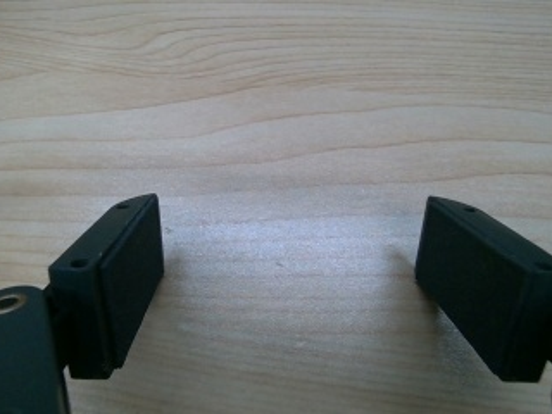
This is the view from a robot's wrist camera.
Estimate depth: point 363,288.
A: 6 cm
B: 10 cm

B: 10 cm

I need to know which is nearer the camera, point 402,163 or point 168,52.
A: point 402,163
B: point 168,52

A: point 402,163

How far apart are point 164,271 and point 402,163 in real space, point to point?
A: 8 cm
B: 3 cm
C: 2 cm
D: 5 cm

A: 8 cm

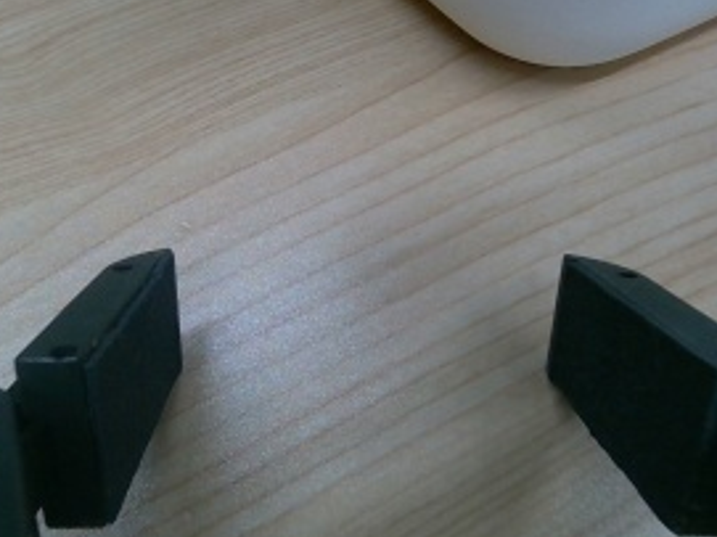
Estimate depth: point 363,220.
A: 12 cm
B: 23 cm
C: 43 cm

A: 12 cm

I need to know which is nearer the camera, point 168,527 or point 459,27.
A: point 168,527
B: point 459,27

A: point 168,527

How far apart are point 459,27 and point 133,109 in real space, point to point?
A: 9 cm
B: 5 cm
C: 3 cm

A: 9 cm

